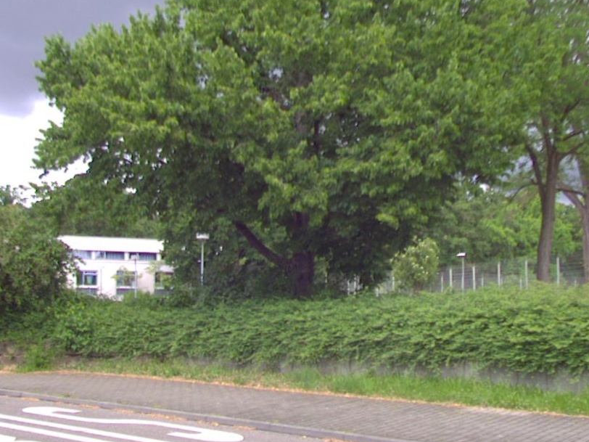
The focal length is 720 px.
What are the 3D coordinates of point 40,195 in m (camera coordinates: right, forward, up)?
(-5.67, 16.03, 0.55)

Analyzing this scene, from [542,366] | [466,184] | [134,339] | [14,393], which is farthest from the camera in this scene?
[134,339]

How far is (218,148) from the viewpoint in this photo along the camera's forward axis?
43.1 ft

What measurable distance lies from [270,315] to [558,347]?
556 cm

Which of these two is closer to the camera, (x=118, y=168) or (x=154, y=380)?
(x=154, y=380)

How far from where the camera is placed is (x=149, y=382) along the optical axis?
39.6ft

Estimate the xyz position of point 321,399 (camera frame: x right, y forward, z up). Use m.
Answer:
(0.37, 9.70, -2.36)

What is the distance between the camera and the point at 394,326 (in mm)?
11690

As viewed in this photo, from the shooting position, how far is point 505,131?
13004 millimetres

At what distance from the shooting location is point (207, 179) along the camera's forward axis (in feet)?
50.7

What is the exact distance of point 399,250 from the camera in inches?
595

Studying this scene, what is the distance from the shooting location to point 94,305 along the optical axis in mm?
15761

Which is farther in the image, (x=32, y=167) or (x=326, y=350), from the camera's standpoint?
(x=32, y=167)

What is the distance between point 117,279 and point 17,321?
5621 cm

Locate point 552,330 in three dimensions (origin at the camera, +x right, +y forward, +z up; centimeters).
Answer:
(352, 1001, -146)

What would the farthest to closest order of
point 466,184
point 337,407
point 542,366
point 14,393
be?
1. point 466,184
2. point 14,393
3. point 542,366
4. point 337,407

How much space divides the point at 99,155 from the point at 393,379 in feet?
35.1

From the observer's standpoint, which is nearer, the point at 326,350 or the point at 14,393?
the point at 14,393

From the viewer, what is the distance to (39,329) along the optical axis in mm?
14868

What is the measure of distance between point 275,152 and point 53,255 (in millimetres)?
5384

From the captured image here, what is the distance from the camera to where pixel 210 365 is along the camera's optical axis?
13.7 m

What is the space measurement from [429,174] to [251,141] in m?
3.21

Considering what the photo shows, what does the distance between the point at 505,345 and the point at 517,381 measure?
54 cm
